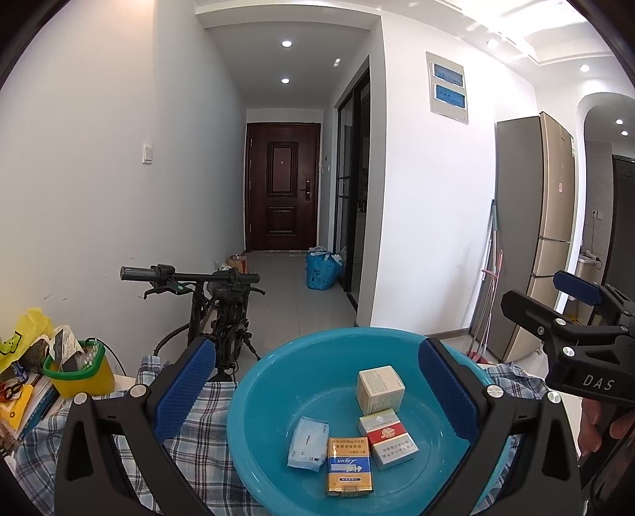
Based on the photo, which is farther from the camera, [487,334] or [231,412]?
[487,334]

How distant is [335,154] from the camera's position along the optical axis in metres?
2.883

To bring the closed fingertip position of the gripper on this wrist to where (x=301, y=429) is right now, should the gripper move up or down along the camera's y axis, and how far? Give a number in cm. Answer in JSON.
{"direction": "down", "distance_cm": 18.5}

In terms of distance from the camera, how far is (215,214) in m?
2.260

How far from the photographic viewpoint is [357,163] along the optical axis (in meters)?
2.158

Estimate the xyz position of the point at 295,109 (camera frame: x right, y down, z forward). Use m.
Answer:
(-0.359, -2.618, 3.416)

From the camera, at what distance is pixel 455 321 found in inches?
67.99

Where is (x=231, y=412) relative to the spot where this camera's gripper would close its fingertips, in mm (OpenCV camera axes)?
(-97, 129, 99)

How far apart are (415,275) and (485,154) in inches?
41.66

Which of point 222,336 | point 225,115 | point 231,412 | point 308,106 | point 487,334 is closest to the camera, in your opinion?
point 231,412

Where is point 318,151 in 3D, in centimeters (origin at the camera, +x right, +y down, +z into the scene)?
(1.5, -190.9, 369.3)

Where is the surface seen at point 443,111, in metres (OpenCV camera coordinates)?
(0.824, -1.021, 1.193)

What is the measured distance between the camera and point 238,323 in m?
1.190

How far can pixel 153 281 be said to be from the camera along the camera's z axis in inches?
20.74

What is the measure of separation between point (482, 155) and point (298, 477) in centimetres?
193.5

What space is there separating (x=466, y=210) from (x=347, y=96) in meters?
1.803

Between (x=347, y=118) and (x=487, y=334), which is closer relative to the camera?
(x=487, y=334)

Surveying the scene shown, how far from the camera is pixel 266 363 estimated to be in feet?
1.053

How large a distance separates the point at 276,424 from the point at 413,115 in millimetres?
1608

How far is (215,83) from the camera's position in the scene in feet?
5.276

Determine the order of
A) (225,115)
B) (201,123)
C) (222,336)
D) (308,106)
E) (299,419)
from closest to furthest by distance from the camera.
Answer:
(299,419), (222,336), (201,123), (225,115), (308,106)

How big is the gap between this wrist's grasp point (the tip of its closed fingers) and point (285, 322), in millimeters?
1970

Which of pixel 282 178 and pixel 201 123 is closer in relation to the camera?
pixel 201 123

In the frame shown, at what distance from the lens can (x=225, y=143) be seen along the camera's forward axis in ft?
7.592

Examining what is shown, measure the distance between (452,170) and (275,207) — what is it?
305.5 cm

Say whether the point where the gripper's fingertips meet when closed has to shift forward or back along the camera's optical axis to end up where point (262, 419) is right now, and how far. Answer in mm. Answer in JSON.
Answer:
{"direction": "forward", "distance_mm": 131}

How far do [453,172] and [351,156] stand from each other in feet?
3.814
